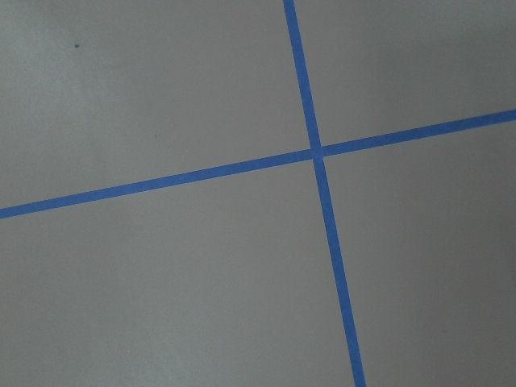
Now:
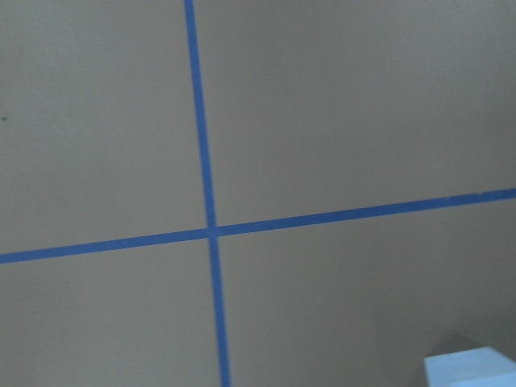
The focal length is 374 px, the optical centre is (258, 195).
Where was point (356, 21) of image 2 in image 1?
out of view
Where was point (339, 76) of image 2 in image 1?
out of view
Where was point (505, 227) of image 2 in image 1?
out of view
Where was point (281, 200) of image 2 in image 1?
[390, 112]
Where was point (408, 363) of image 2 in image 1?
out of view
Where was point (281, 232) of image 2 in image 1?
[392, 146]
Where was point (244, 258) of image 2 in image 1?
[355, 177]
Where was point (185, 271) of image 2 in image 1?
[292, 196]
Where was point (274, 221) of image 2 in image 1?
[384, 135]
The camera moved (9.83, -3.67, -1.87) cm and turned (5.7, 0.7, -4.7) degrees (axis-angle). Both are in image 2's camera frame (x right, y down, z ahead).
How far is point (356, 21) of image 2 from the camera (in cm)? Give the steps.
Same point in image 1: out of view, so can't triangulate
Depth by eye ≈ 38.3 cm
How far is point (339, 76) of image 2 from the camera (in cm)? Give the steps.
Same point in image 1: out of view, so can't triangulate
Depth by eye ≈ 37.8 cm
